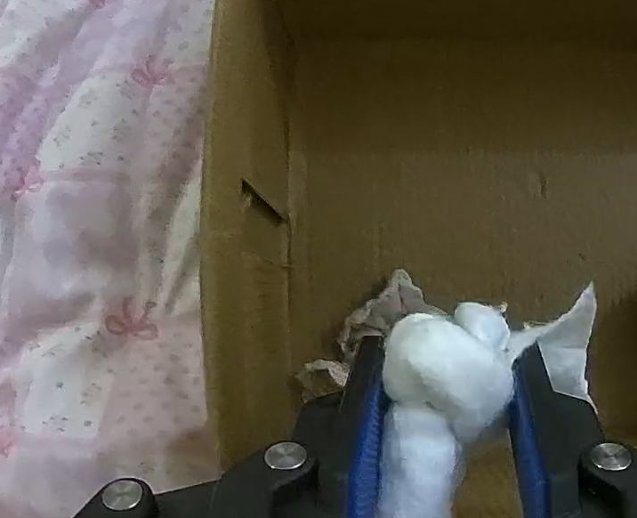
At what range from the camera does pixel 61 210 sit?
24.5cm

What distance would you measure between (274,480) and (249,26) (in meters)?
0.120

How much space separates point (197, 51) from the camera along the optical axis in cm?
28.2

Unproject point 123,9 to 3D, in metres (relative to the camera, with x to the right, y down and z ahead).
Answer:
(-0.124, -0.142, 0.290)

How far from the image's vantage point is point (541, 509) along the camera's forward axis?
6.9cm

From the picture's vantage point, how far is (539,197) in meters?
0.214

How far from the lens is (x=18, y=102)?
26.1cm

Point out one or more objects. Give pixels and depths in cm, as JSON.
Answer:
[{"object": "pink bedspread", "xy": [83, 155], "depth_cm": 25.4}]

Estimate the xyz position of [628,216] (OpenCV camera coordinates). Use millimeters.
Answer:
(133, -17, 209)

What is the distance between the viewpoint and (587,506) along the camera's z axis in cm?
6.8

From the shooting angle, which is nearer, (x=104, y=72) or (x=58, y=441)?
(x=58, y=441)

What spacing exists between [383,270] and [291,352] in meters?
0.049

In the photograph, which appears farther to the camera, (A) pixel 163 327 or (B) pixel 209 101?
(A) pixel 163 327

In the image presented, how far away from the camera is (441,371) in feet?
0.310

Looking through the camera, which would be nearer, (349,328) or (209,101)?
(209,101)

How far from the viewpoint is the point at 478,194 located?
0.711ft

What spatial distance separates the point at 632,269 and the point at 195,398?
18.9cm
